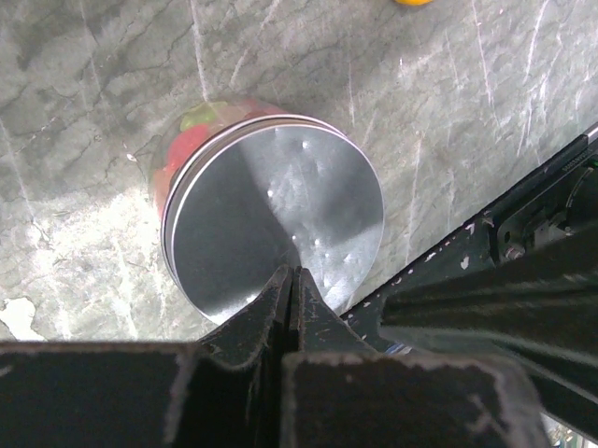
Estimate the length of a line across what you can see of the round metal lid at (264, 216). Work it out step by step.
True span ≈ 8.1 cm
Endpoints: (160, 231), (382, 200)
Apparent span = √((382 - 160)² + (231 - 200)²) = 224 px
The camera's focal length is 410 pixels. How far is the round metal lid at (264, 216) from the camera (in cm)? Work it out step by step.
Distance = focal length · true span / apparent span = 410 · 8.1 / 224 = 14.8 cm
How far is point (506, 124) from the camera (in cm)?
28.0
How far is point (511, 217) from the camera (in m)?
0.313
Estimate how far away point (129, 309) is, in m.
0.202
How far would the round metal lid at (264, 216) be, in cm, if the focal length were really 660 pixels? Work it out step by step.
Distance = focal length · true span / apparent span = 660 · 8.1 / 224 = 23.9 cm
